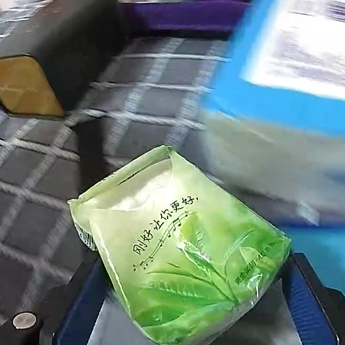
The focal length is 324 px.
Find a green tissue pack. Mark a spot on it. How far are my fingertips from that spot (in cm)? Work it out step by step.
Where the fingertips would meet: at (199, 263), depth ≈ 12.9 cm
Green tissue pack: at (184, 263), depth ≈ 10.3 cm
Ahead = object depth − fingertip depth = 10.3 − 12.9 = -2.6 cm
Right of the fingertips ≈ -0.5 cm
Down from the fingertips ≈ -0.7 cm
Distance = √(ahead² + right² + down²) = √((-2.6)² + (-0.5)² + (-0.7)²) = 2.7 cm
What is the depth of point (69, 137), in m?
0.221
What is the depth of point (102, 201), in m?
0.120
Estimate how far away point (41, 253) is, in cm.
16.5
